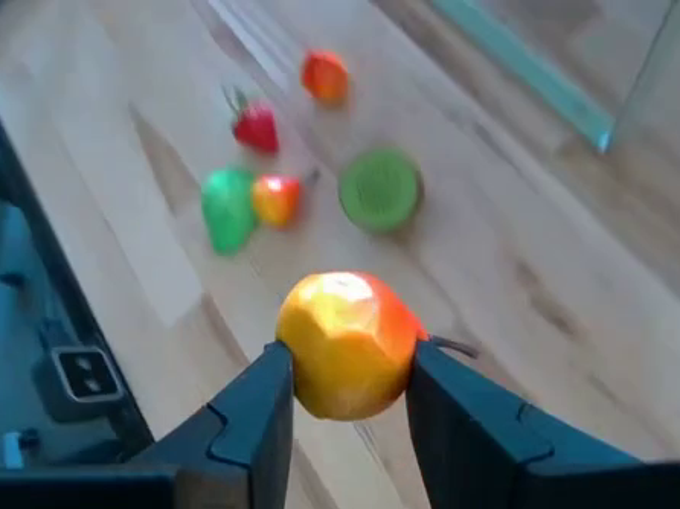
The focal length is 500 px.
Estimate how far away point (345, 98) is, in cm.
34.2
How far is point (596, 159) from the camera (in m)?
0.275
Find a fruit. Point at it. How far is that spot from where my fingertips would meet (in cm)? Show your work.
Where the fingertips would meet: at (356, 359), depth ≈ 10.9 cm
Fruit: at (351, 329), depth ≈ 9.3 cm
Ahead = object depth − fingertip depth = 9.3 − 10.9 = -1.6 cm
Right of the fingertips ≈ -0.2 cm
Down from the fingertips ≈ -0.8 cm
Straight-line distance = √(ahead² + right² + down²) = √((-1.6)² + (-0.2)² + (-0.8)²) = 1.8 cm
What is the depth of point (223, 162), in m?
0.372
